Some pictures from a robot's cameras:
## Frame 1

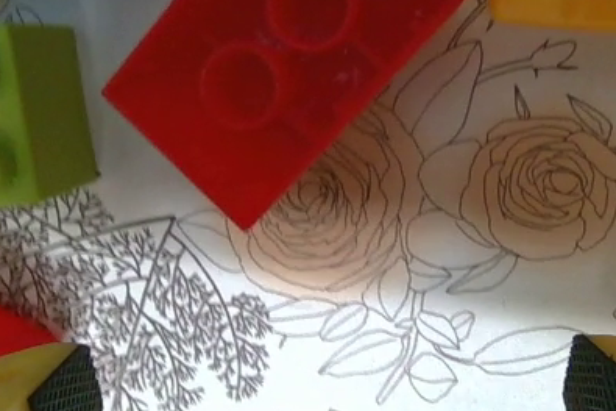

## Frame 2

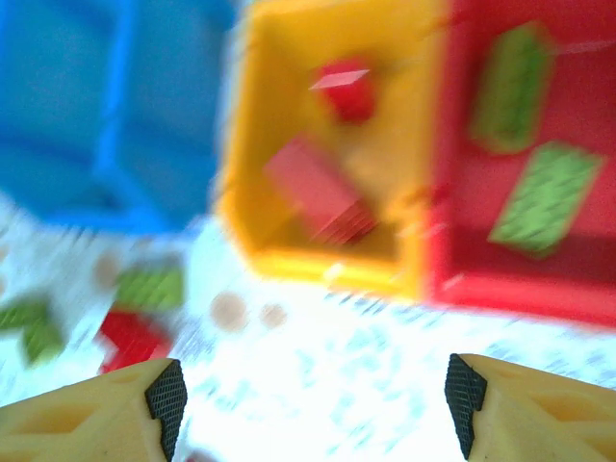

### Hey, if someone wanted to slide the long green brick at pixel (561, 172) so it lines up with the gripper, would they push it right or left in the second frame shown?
left

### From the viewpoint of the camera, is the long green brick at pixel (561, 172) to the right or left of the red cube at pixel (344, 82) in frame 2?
right

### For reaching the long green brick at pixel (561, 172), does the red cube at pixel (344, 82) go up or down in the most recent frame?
down

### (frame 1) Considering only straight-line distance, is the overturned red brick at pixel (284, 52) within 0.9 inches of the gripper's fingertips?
no

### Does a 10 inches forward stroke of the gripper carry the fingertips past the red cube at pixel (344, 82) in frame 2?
yes

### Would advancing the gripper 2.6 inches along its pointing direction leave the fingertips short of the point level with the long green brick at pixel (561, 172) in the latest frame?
yes

